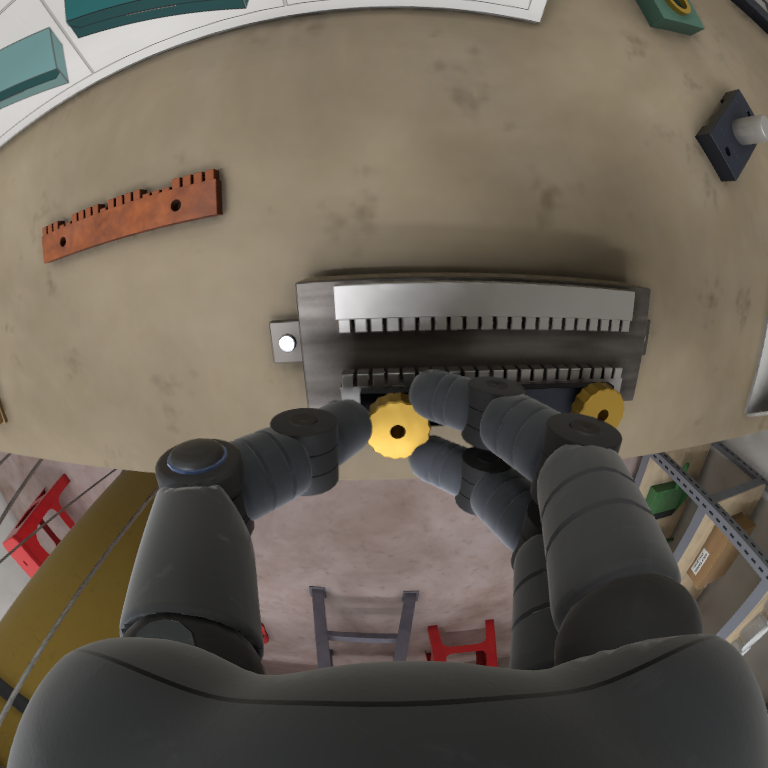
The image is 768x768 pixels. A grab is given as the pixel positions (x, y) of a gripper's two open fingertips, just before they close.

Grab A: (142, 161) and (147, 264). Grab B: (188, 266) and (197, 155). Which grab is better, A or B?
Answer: A

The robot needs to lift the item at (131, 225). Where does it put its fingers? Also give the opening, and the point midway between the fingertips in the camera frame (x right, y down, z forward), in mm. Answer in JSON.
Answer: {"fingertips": [[116, 183], [120, 255]], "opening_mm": 47, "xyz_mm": [-164, -101, 162]}

